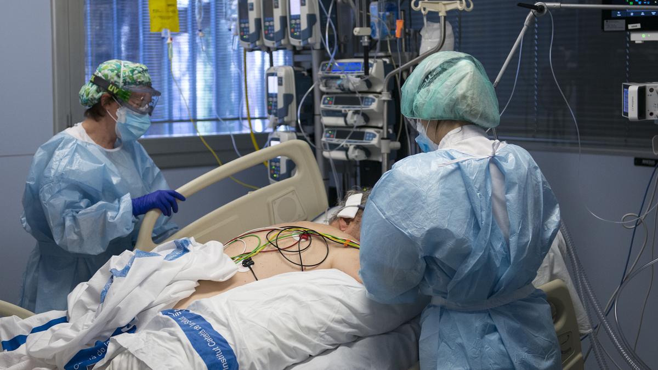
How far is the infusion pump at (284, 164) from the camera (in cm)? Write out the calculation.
Endpoints: (281, 130), (281, 180)
Physical span ≈ 27.1 cm
Span in the image = 180 - 130 = 50 px
Focal length ≈ 670 px
Depth = focal length * physical span / span in the image = 670 * 27.1 / 50 = 363.1 cm
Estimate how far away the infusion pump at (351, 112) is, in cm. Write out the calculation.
Endpoints: (320, 110), (383, 110)
Physical span ≈ 30.7 cm
Span in the image = 383 - 320 = 63 px
Depth = focal length * physical span / span in the image = 670 * 30.7 / 63 = 326.5 cm
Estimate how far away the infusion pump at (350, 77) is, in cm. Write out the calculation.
Endpoints: (318, 70), (390, 70)
Physical span ≈ 34.4 cm
Span in the image = 390 - 318 = 72 px
Depth = focal length * physical span / span in the image = 670 * 34.4 / 72 = 320.1 cm
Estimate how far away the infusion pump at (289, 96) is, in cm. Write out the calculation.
Endpoints: (288, 65), (288, 125)
Physical span ≈ 32.7 cm
Span in the image = 125 - 65 = 60 px
Depth = focal length * physical span / span in the image = 670 * 32.7 / 60 = 365.2 cm
